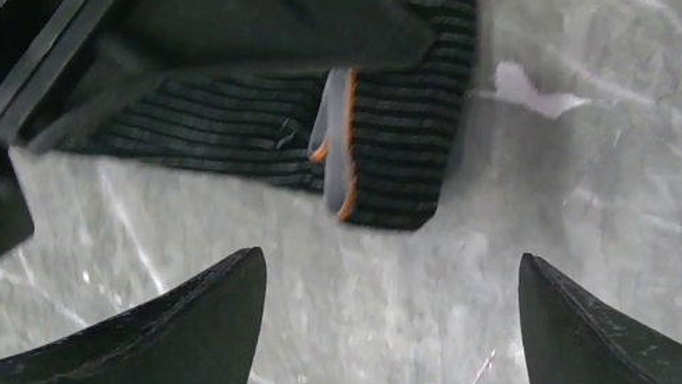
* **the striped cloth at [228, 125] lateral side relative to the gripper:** Left
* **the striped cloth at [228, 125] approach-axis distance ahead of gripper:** 9 centimeters
